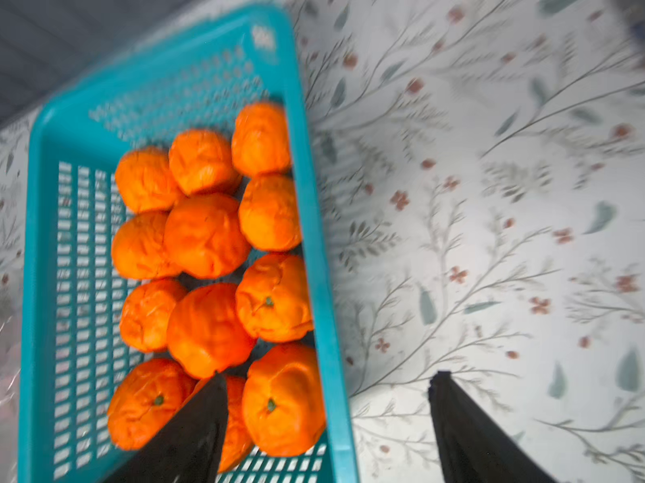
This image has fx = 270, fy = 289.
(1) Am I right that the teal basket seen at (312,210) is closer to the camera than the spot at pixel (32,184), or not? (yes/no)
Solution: Yes.
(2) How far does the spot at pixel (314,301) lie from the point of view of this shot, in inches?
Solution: 6.4
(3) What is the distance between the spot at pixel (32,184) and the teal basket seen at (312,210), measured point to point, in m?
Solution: 0.265
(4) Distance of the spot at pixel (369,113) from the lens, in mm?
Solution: 273
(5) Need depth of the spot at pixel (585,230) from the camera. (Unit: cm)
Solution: 20.4
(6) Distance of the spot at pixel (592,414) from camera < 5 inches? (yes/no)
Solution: No.
